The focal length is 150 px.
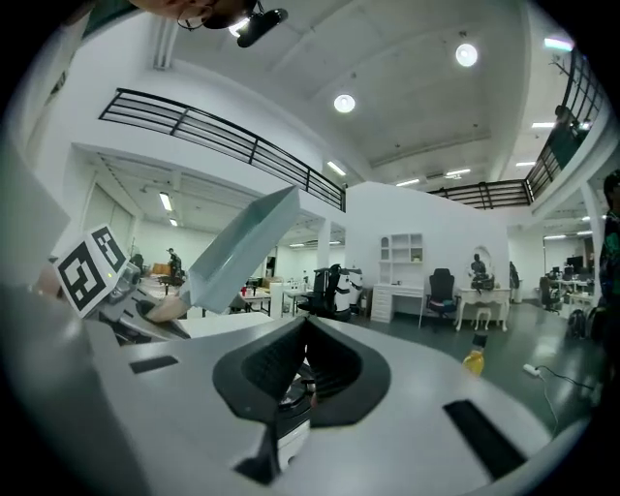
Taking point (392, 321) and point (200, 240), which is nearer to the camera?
point (392, 321)

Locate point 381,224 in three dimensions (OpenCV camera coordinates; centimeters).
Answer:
(184.5, -56.2, 354.8)

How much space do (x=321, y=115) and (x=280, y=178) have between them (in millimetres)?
3413

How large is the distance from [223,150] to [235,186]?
2.847ft

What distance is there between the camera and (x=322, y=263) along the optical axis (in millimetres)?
3699

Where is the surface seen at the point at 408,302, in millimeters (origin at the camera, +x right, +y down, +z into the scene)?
(2289, 1330, 2901)

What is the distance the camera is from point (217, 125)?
7.175 ft

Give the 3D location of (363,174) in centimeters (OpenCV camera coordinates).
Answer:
(239.4, -318.3, 593.3)

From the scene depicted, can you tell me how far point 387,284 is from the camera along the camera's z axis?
3099 mm

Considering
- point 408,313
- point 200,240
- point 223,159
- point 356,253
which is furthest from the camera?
point 200,240

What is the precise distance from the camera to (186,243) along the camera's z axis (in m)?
5.49

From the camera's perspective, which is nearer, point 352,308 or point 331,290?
point 331,290

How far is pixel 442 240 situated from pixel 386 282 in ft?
5.21

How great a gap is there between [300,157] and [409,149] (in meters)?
4.95

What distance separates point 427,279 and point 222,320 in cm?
358.2

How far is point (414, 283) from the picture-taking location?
9.113 ft

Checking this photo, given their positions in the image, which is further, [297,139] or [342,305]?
[297,139]

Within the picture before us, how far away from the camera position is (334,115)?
161.59 inches

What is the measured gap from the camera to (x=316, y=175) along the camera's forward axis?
429.3cm

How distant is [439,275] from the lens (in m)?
2.36

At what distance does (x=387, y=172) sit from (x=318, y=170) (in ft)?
15.18

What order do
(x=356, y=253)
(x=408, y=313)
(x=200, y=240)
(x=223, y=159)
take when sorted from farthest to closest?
(x=200, y=240), (x=356, y=253), (x=408, y=313), (x=223, y=159)

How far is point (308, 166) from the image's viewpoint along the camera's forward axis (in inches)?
146.53
